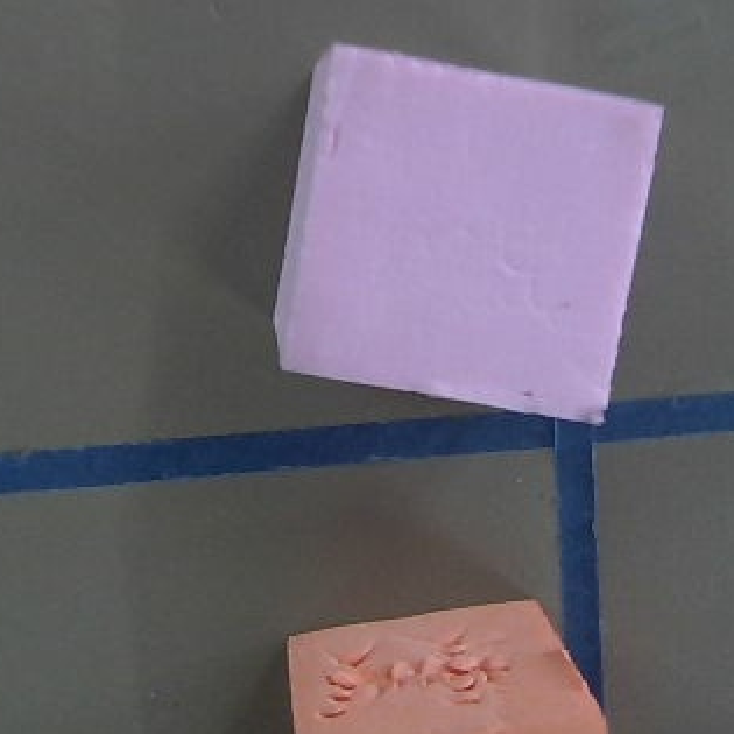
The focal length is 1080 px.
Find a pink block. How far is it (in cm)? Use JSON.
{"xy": [469, 231], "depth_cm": 19.6}
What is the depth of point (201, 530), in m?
0.26
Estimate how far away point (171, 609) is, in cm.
25.6
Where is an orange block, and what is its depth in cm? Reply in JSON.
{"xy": [441, 697], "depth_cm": 21.9}
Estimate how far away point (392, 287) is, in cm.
19.6
